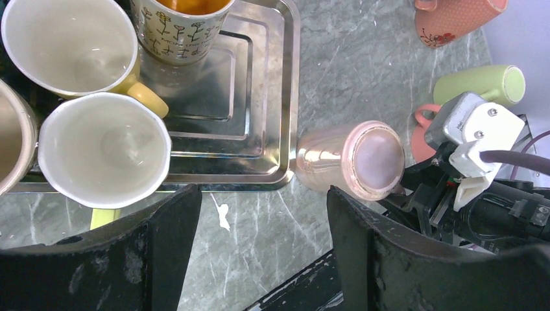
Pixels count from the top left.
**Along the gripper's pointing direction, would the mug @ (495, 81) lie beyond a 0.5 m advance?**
No.

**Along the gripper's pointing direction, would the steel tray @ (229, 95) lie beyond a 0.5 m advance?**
No.

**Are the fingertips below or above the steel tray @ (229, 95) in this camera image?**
In the camera image, the fingertips are below the steel tray @ (229, 95).

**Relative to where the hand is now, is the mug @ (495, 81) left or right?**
Hmm, right.

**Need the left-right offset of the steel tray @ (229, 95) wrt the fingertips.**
It comes to 5.1 cm left.

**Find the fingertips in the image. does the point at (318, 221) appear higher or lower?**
In the image, the point at (318, 221) appears lower than the fingertips.

